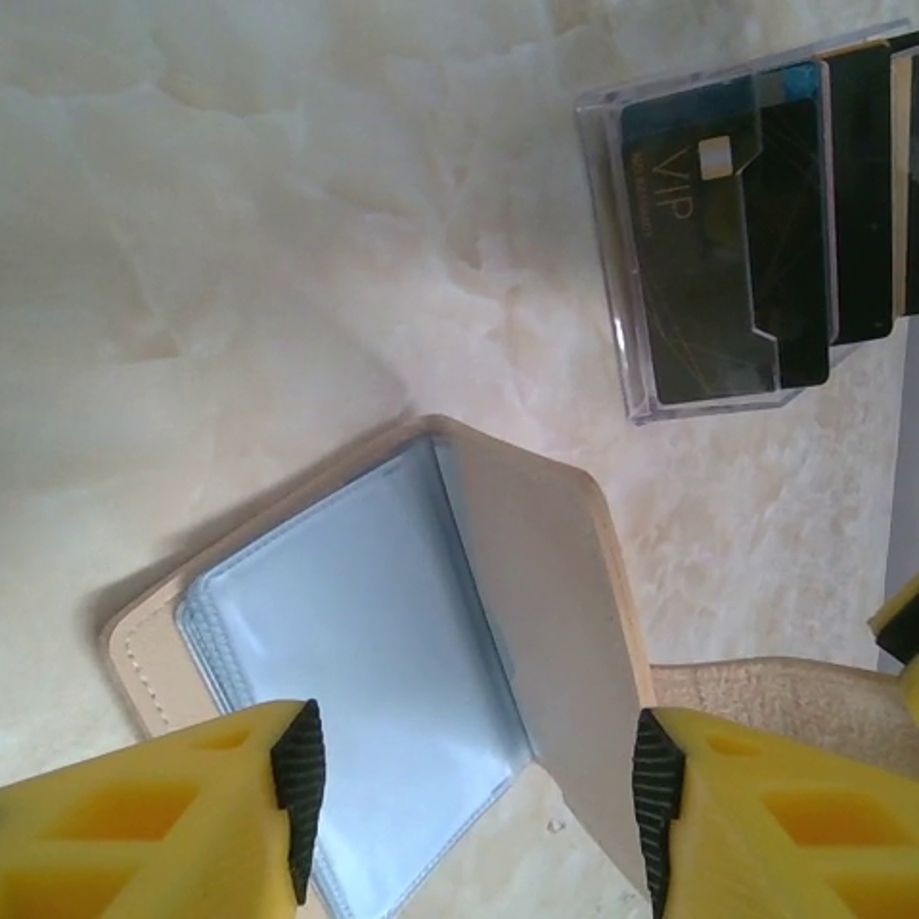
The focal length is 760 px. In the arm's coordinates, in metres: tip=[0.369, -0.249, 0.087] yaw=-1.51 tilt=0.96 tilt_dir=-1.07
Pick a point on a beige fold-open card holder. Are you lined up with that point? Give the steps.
Beige fold-open card holder: at (353, 671)
Going straight down, the gripper lands at: (174, 628)
Gap right in the image ≈ 0.043 m
Gap up in the image ≈ -0.020 m
Image right, in the arm's axes = (cos(yaw), sin(yaw)) = (cos(-1.51), sin(-1.51)) = (0.061, -0.998)
Image up, in the arm's axes = (-sin(yaw), cos(yaw)) = (0.998, 0.061)
Move = gap right × image right + gap up × image up = 0.043 × (0.061, -0.998) + (-0.020) × (0.998, 0.061) = (-0.017, -0.044) m
Target = tip + move = (0.369, -0.249) + (-0.017, -0.044) = (0.352, -0.293) m
Distance to move = √((-0.017)² + (-0.044)²) = 0.047 m
Lined up (within 0.02 m)? 0.047 ≥ 0.02, so no
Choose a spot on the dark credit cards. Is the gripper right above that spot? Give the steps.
Dark credit cards: at (736, 230)
Going straight down, the gripper lands at: (174, 628)
Gap right in the image ≈ 0.156 m
Gap up in the image ≈ 0.093 m
Image right, in the arm's axes = (cos(yaw), sin(yaw)) = (cos(-1.51), sin(-1.51)) = (0.061, -0.998)
Image up, in the arm's axes = (-sin(yaw), cos(yaw)) = (0.998, 0.061)
Move = gap right × image right + gap up × image up = 0.156 × (0.061, -0.998) + 0.093 × (0.998, 0.061) = (0.102, -0.150) m
Target = tip + move = (0.369, -0.249) + (0.102, -0.150) = (0.471, -0.399) m
Distance to move = √(0.102² + (-0.150)²) = 0.181 m
Lined up (within 0.02 m)? 0.181 ≥ 0.02, so no
